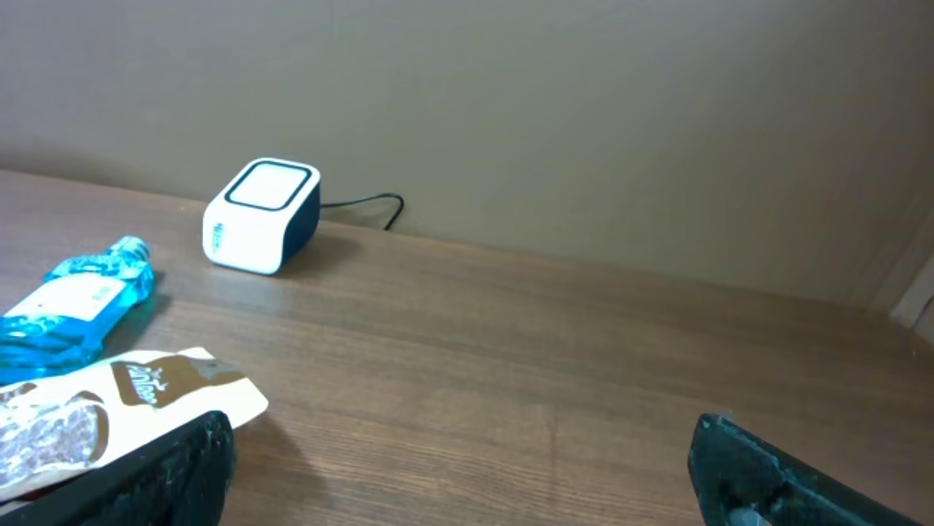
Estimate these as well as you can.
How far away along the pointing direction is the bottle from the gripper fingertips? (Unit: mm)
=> 208
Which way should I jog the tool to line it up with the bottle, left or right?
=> left
